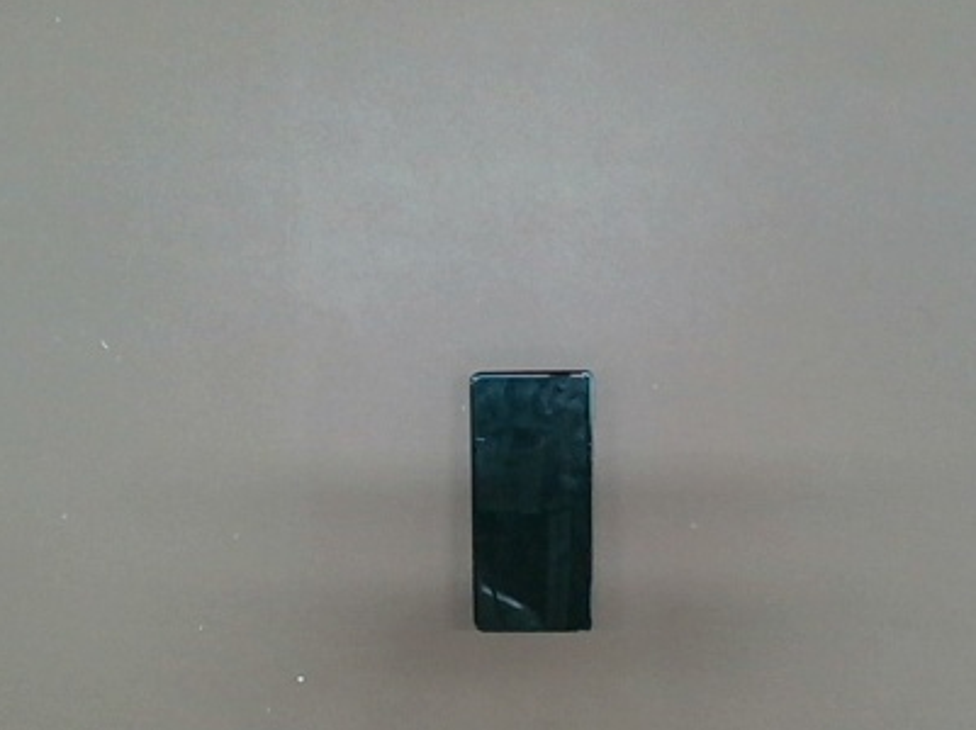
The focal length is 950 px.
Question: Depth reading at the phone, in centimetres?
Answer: 56.1

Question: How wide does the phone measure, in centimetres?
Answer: 7.1

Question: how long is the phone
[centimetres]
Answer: 15.5

